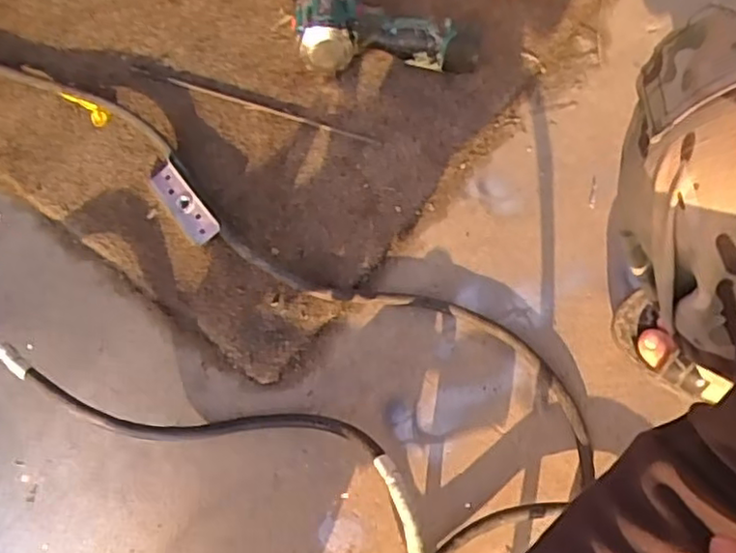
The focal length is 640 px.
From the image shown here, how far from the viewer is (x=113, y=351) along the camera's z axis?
0.58 m

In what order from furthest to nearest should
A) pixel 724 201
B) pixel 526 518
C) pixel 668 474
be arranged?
pixel 526 518 > pixel 668 474 > pixel 724 201

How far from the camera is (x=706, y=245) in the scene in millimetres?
263

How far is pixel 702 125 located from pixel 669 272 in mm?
67

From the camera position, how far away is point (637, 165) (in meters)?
0.29

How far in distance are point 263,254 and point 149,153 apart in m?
0.17

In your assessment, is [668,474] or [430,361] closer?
[668,474]

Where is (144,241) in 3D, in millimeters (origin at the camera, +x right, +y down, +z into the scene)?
(-214, -34, 616)

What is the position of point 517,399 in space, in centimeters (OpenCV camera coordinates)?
(13.4, 11.1, 57.7)

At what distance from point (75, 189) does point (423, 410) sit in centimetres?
40.3

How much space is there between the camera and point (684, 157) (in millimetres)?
256

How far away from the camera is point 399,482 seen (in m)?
0.49

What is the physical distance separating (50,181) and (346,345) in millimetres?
341

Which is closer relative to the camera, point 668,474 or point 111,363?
point 668,474

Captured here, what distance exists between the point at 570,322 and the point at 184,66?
49.7cm

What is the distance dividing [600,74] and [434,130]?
0.22m

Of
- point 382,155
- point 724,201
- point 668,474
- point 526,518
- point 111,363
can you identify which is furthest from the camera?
point 382,155

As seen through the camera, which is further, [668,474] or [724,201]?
[668,474]

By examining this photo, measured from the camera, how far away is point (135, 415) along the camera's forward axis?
0.55m

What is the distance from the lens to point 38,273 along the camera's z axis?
60.6 cm

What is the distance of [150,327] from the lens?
1.943 feet

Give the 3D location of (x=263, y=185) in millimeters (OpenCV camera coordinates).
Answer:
(-107, -93, 654)

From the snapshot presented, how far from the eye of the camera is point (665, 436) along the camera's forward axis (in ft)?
1.03
